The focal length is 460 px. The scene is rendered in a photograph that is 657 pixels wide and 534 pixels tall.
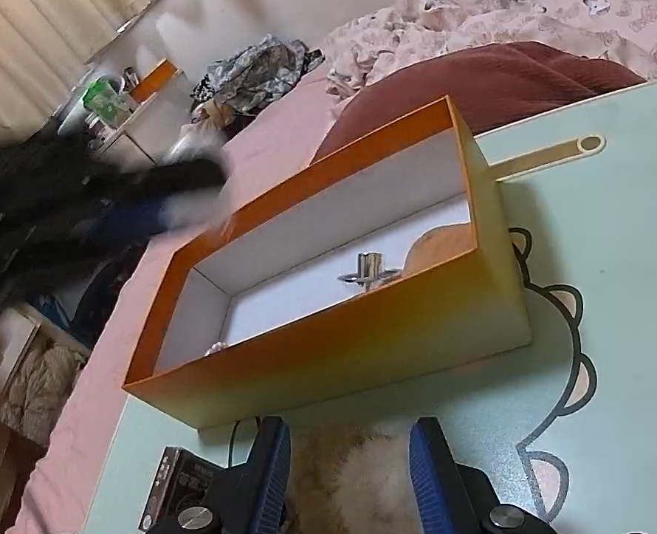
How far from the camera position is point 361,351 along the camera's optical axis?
207mm

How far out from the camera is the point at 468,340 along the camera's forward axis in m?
0.19

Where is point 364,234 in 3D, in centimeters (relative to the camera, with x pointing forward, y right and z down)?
(32.0, 2.5, -2.3)

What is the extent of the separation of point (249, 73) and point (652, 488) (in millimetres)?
1517

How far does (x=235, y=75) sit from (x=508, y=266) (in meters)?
1.40

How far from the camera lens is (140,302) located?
1016mm

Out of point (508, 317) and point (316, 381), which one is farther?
point (316, 381)

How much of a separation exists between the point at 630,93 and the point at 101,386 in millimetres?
1005

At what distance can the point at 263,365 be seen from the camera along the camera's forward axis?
226 millimetres

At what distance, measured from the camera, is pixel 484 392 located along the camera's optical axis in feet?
0.62

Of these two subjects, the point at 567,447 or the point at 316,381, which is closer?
the point at 567,447

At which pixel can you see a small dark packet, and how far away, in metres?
(176, 484), 0.233 metres

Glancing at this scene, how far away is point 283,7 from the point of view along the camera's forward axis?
1.33 meters

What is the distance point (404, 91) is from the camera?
15.03 inches

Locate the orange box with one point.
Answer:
[350,347]

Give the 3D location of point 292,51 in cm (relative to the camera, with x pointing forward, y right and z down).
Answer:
(139.8, -12.3, -72.5)

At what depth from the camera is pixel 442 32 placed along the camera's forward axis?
81.0cm

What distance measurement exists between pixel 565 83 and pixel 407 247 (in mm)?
175

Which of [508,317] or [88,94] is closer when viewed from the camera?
[508,317]

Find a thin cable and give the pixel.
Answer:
(232, 436)
